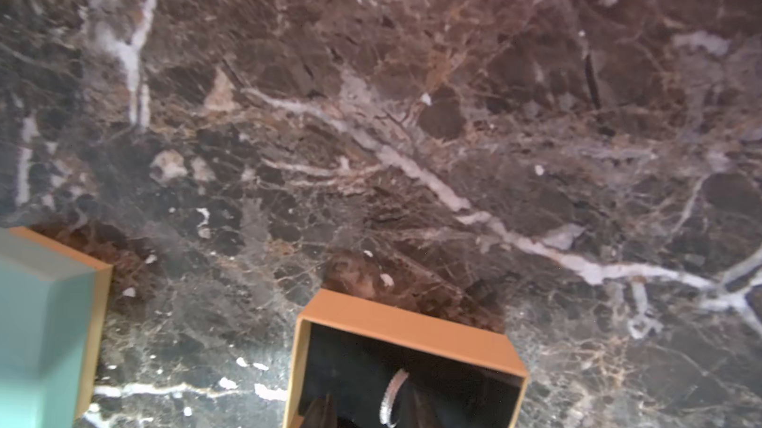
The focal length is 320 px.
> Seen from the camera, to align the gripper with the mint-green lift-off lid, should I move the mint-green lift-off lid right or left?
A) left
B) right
B)
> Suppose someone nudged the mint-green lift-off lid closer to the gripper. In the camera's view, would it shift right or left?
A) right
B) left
A)
